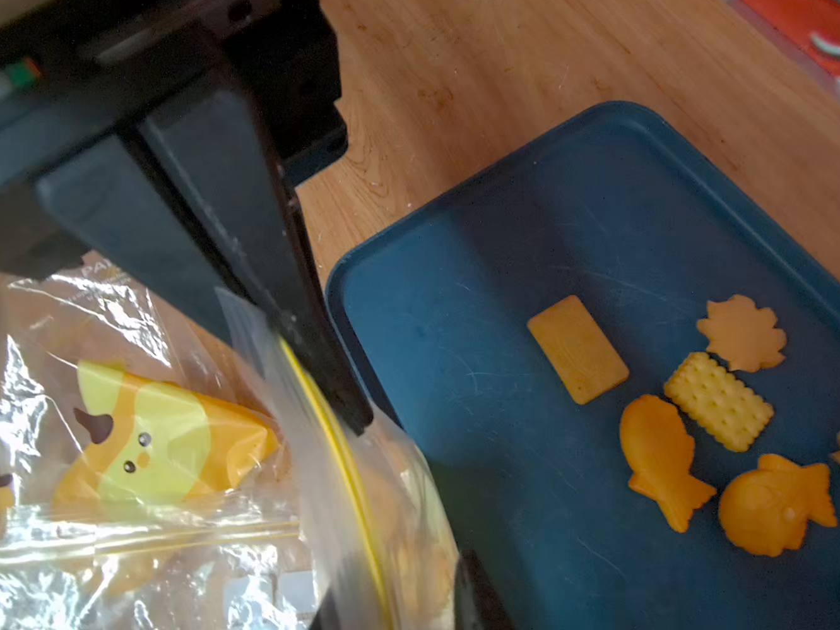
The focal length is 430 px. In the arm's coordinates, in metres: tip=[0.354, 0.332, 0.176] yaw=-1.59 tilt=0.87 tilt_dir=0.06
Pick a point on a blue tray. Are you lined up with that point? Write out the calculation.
Blue tray: pixel (606, 217)
Where the gripper would land, going straight down: (437, 546)
Offset right in the image ≈ 0.117 m
Offset up in the image ≈ 0.191 m
Image right, in the arm's axes = (cos(yaw), sin(yaw)) = (cos(-1.59), sin(-1.59)) = (-0.019, -1.000)
Image up, in the arm's axes = (-sin(yaw), cos(yaw)) = (1.000, -0.019)
Move = offset right * image right + offset up * image up = 0.117 * (-0.019, -1.000) + 0.191 * (1.000, -0.019) = (0.189, -0.121) m
Goal = tip + move = (0.354, 0.332) + (0.189, -0.121) = (0.543, 0.211) m
Distance to move = sqrt(0.189^2 + (-0.121)^2) = 0.224 m
Lined up (within 0.02 m)? 0.224 >= 0.02, so no
